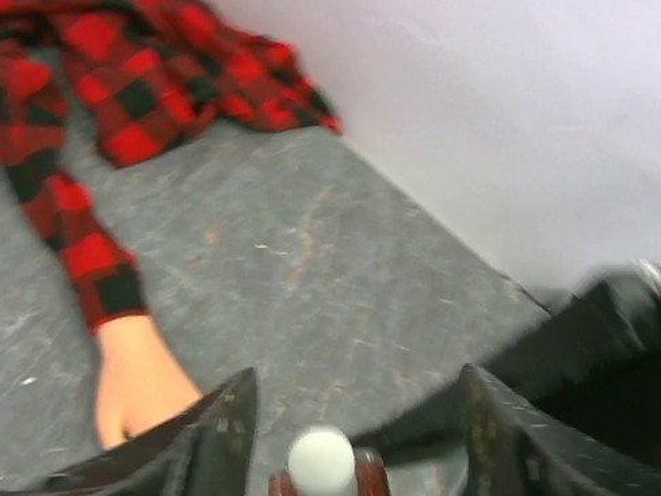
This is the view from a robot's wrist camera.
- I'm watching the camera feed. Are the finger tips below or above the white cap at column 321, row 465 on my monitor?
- above
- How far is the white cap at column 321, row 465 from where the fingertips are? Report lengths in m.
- 0.035 m
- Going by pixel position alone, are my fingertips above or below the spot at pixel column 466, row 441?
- above
